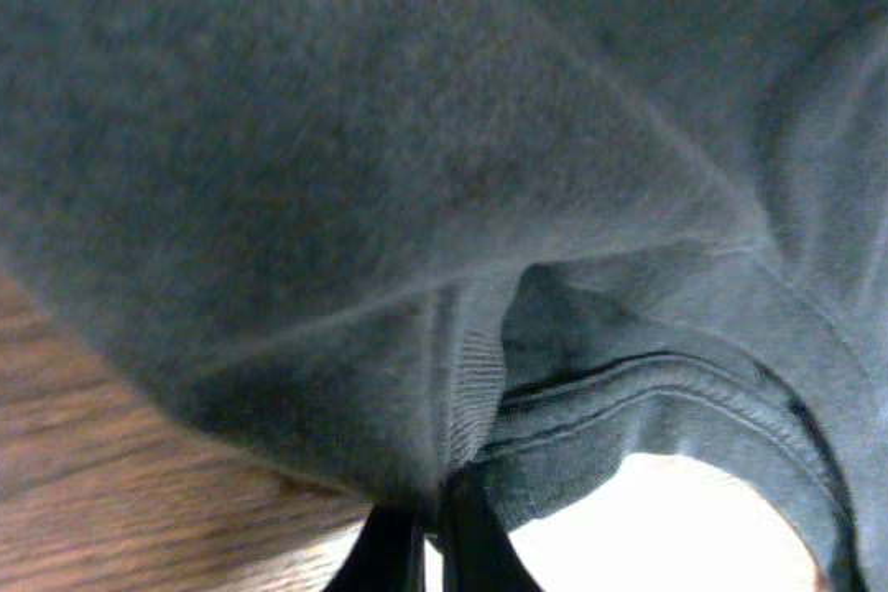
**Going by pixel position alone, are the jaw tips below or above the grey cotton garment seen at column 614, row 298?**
Below.

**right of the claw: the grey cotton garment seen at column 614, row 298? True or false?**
True.

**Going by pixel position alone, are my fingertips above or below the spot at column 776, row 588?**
Above.

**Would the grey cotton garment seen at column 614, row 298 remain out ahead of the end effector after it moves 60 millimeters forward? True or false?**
False.

